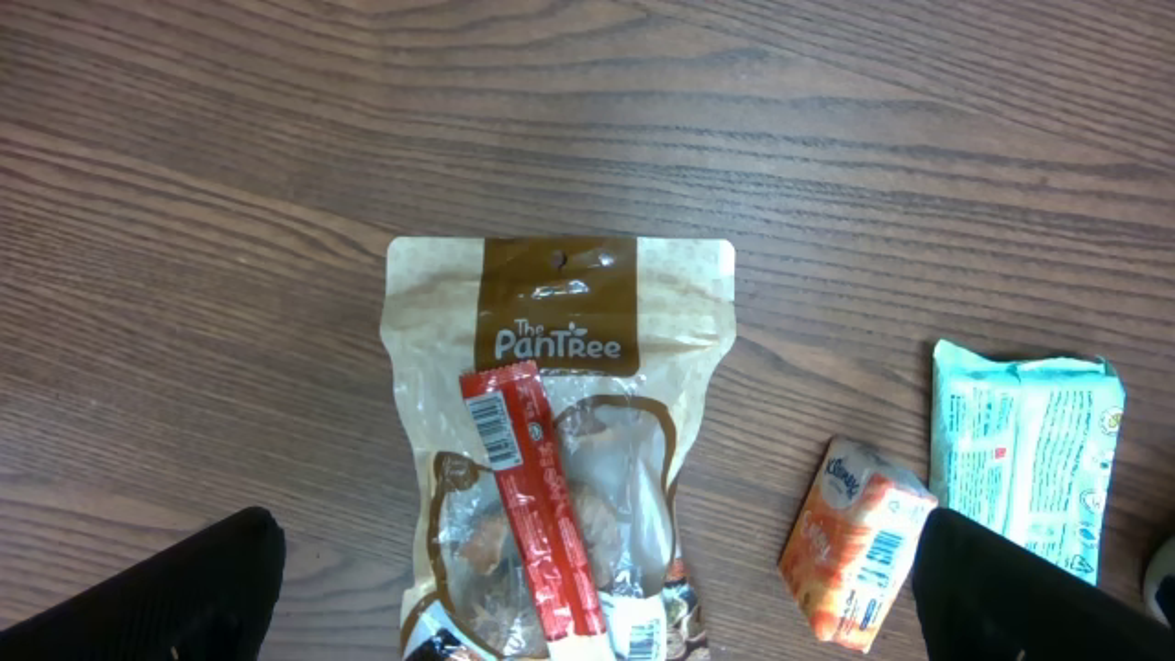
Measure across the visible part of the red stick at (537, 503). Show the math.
True size ≈ 2.7 cm
Edge pixels: (506, 514), (567, 493)
Size in the image = √((567 − 506)² + (514 − 493)²) = 65 px
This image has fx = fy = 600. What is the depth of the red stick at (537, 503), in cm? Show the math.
Depth = focal length × true size ÷ size in the image = 600 × 2.7 ÷ 65 = 24.9 cm
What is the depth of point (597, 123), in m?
0.26
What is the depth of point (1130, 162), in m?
0.27
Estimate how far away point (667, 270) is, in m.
0.27
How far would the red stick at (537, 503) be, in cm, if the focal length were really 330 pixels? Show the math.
Depth = focal length × true size ÷ size in the image = 330 × 2.7 ÷ 65 = 13.7 cm
